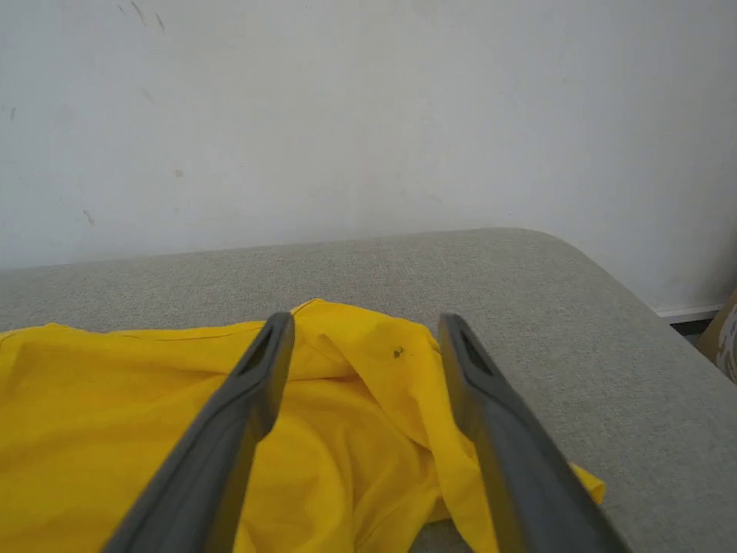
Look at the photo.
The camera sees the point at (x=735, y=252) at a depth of 0.638 meters.
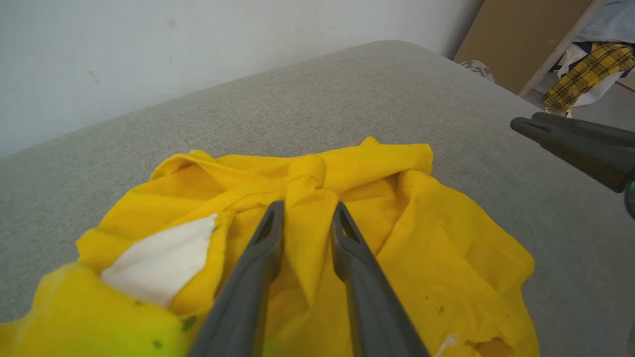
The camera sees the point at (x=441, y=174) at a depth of 0.242 meters.
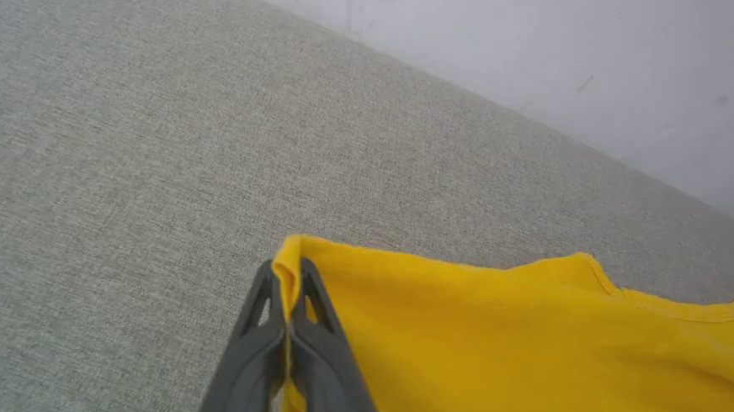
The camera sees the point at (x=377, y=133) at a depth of 0.264 meters.
